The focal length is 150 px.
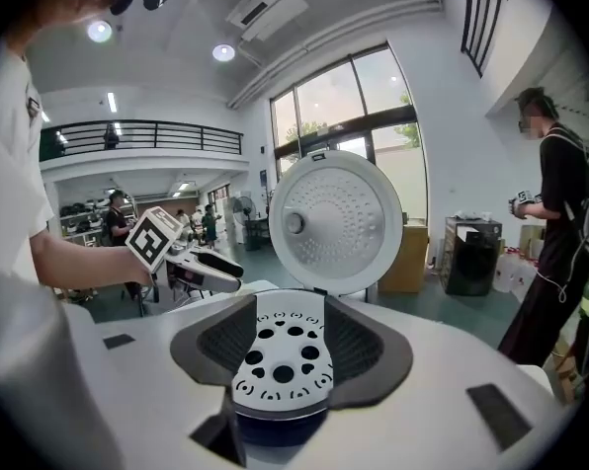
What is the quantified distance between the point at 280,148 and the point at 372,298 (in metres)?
3.964

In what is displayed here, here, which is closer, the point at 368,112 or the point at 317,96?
the point at 368,112

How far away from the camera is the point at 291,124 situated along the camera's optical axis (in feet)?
11.012

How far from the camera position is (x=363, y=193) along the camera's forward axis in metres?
0.229

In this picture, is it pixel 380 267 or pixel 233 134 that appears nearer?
pixel 380 267

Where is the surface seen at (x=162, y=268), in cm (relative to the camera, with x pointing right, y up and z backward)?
(-19.7, -5.3, -17.8)

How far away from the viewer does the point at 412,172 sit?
209.0cm

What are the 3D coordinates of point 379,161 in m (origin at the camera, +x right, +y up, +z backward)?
(1.622, 1.367, -2.407)

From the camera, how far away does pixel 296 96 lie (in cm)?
300.1

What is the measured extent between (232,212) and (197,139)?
7.813ft

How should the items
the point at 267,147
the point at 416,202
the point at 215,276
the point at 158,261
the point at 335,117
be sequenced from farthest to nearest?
the point at 267,147
the point at 335,117
the point at 416,202
the point at 215,276
the point at 158,261

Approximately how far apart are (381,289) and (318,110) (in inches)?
148.93

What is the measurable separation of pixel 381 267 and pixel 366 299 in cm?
159.9

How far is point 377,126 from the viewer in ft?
7.192

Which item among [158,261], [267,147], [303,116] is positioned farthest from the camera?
[267,147]

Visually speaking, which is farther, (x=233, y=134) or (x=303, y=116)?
(x=233, y=134)

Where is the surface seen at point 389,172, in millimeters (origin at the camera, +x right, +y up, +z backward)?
(1761, 1130, -2344)

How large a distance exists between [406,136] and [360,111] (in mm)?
1044

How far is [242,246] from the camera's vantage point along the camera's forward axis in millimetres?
4284

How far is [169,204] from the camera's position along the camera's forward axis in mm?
5874

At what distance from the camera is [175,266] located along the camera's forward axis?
0.194m

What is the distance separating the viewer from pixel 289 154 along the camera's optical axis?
3.561 m

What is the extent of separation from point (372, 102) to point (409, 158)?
1.332m
